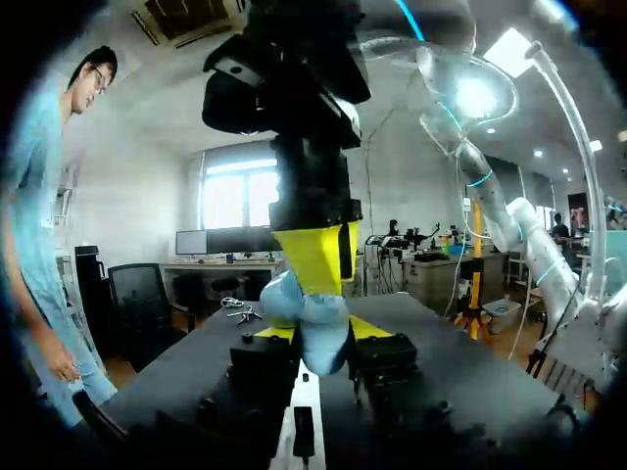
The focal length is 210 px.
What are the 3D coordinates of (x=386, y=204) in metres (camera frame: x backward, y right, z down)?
(-2.835, 0.914, -0.508)

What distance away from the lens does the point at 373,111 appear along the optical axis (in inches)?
86.76

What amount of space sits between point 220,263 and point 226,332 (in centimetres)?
186.2

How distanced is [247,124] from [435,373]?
407 mm

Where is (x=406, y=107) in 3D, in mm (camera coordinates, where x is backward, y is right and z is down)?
(-2073, 1059, -1684)

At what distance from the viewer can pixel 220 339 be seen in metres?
0.415

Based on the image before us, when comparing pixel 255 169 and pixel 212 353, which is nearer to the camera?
pixel 212 353

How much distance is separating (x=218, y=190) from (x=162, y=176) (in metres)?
0.979

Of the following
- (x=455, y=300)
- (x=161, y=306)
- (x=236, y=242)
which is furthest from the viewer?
(x=236, y=242)

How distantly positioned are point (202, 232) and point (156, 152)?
1.396 metres

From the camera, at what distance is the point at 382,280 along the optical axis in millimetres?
2318

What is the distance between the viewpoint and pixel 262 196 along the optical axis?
2.922 meters

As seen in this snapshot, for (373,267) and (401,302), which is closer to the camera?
(401,302)

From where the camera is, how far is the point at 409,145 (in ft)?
9.177

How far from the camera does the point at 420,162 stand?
110.18 inches

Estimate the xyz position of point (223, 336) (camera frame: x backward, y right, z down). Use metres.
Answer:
(-0.434, -0.248, 0.243)

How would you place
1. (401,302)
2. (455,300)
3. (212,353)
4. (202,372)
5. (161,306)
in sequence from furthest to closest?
(455,300)
(161,306)
(401,302)
(212,353)
(202,372)

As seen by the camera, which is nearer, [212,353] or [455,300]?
[212,353]

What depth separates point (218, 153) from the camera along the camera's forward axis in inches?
111.34

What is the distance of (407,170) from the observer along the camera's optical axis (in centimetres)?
281.5

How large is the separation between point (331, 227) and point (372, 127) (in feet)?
10.060

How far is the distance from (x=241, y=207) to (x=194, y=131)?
1.376m

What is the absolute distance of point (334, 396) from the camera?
0.788 ft
